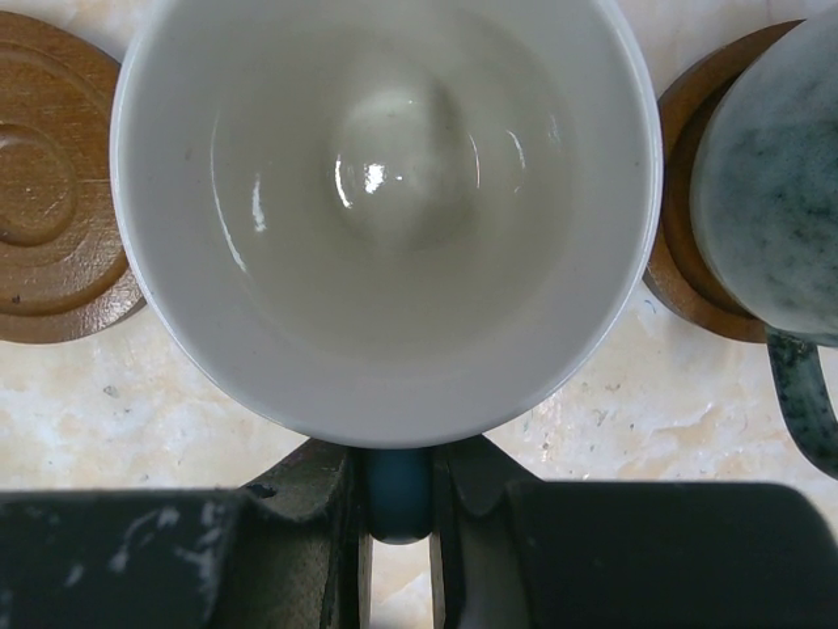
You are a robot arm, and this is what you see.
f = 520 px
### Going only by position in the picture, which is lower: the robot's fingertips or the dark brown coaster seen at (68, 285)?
The robot's fingertips

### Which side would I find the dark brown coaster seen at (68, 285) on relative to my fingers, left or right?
Left

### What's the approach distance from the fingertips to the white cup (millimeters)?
About 22 mm

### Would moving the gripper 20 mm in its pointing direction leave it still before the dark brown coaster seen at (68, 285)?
Yep

